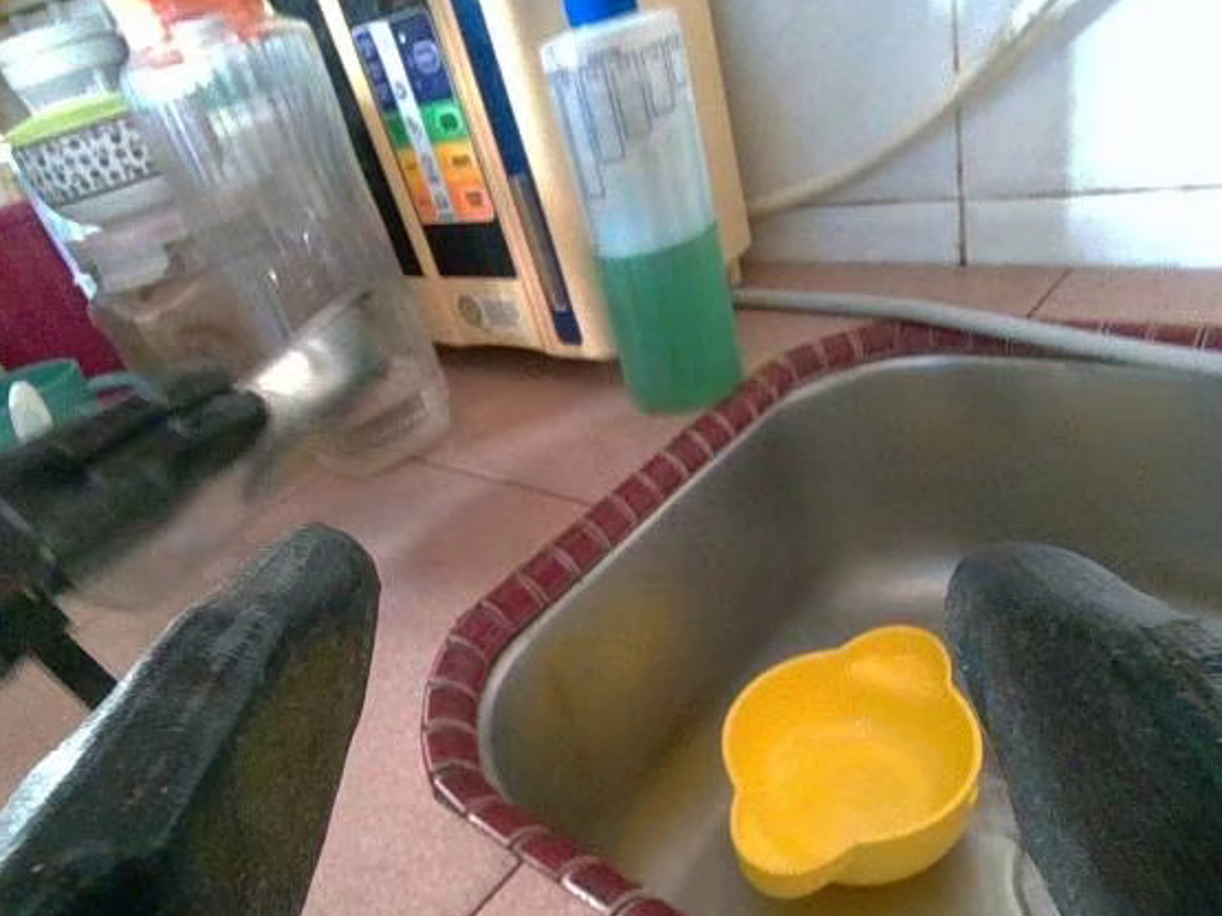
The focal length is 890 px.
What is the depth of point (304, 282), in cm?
42.7
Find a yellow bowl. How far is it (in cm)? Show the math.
Position in the image: (853, 758)
Edges: (833, 648), (873, 885)
Apparent size = √((873 - 833)² + (885 - 648)²) = 240 px
True size ≈ 10.9 cm
Depth = focal length × true size / apparent size = 890 × 10.9 / 240 = 40.4 cm
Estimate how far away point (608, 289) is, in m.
0.412
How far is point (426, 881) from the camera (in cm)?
24.2
